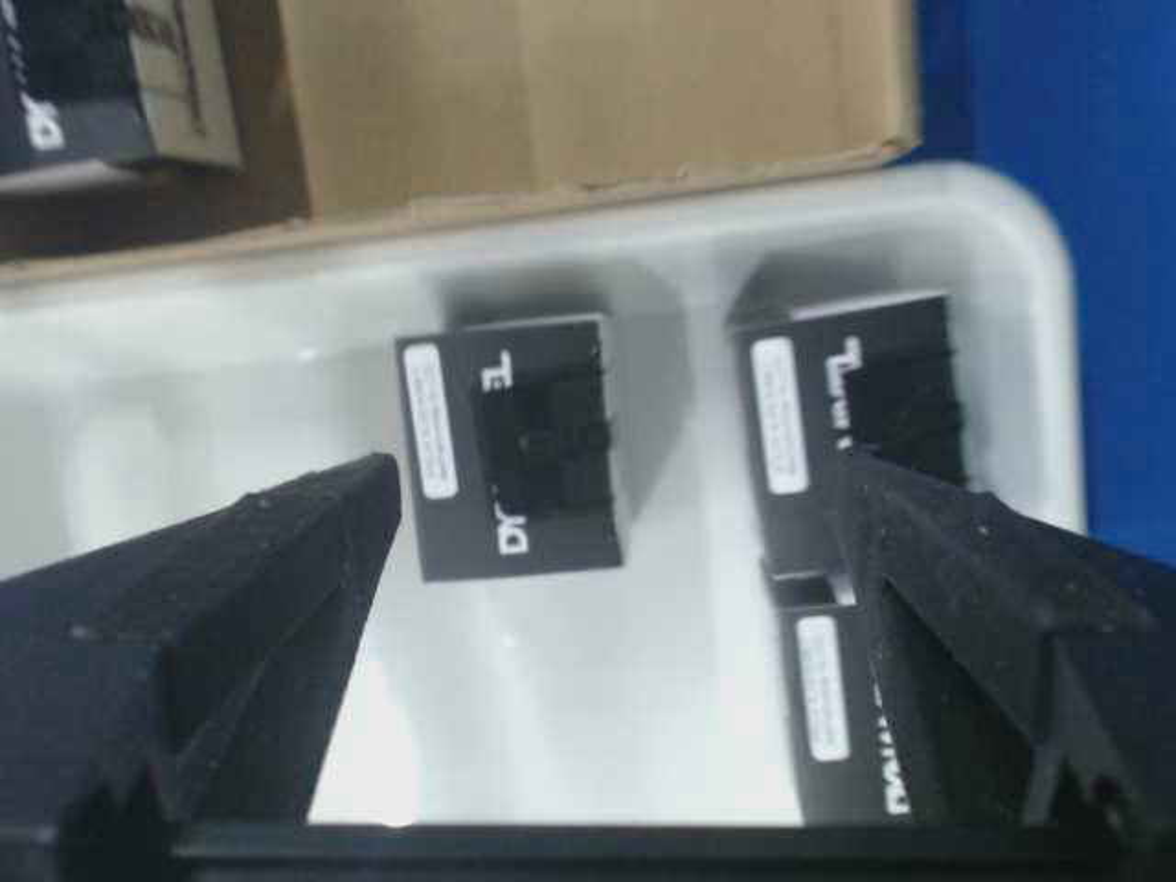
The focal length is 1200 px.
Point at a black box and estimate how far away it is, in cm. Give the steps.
Position in the image: (508, 414)
Edges: (500, 325), (525, 574)
Apparent size = √((525 - 500)² + (574 - 325)²) = 250 px
True size ≈ 5.7 cm
Distance = focal length · true size / apparent size = 1200 · 5.7 / 250 = 27.4 cm
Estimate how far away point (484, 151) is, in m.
0.32
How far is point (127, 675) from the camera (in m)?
0.08
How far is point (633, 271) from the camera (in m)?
0.31
